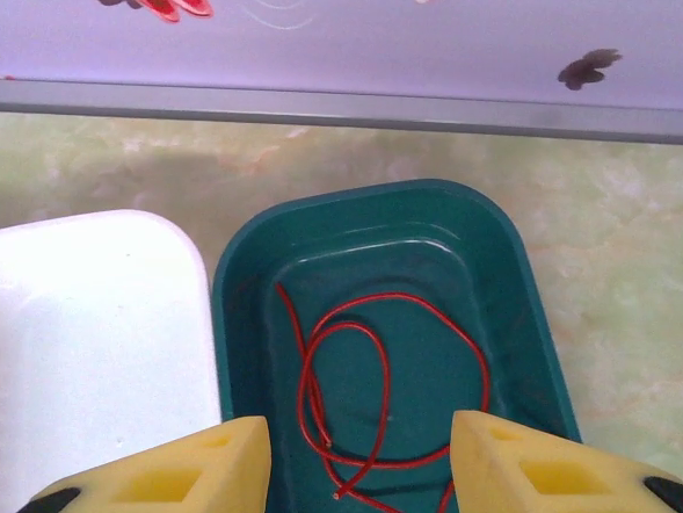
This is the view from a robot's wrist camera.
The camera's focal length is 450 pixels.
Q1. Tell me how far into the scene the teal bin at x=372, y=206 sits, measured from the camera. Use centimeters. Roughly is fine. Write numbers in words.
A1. twenty-six centimetres

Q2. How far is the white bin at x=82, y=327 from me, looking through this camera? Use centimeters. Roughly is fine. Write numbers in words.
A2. twenty-nine centimetres

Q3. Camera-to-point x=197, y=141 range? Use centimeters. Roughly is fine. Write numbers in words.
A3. thirty-three centimetres

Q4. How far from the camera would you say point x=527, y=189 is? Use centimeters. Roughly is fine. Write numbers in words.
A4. thirty-one centimetres

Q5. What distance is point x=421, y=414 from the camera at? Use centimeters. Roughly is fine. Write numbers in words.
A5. twenty-seven centimetres

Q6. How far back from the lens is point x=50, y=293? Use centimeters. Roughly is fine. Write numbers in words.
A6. thirty centimetres

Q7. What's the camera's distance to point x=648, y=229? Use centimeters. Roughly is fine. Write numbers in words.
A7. thirty centimetres

